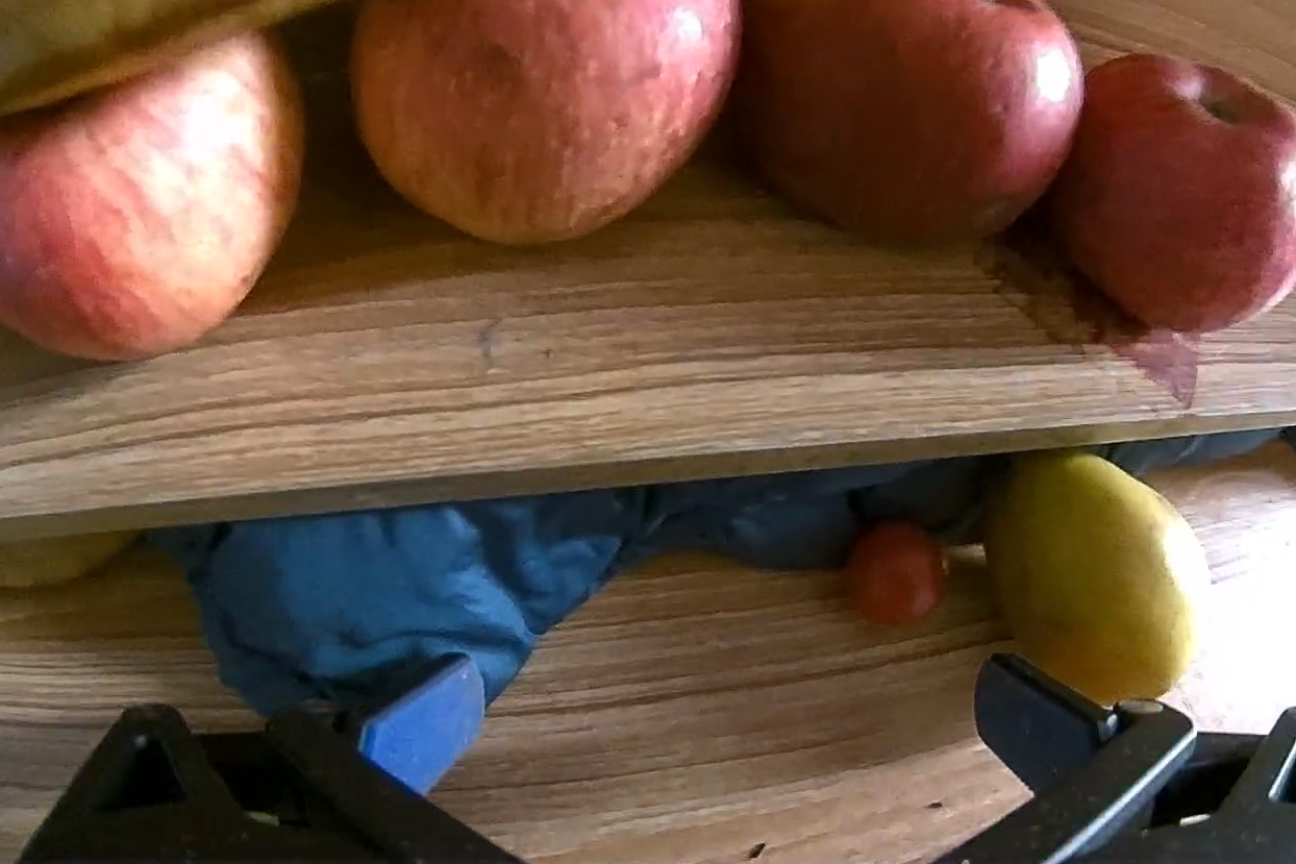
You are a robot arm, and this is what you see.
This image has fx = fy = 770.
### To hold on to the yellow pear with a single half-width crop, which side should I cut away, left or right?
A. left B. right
A

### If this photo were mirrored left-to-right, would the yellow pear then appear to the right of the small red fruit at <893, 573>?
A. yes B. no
B

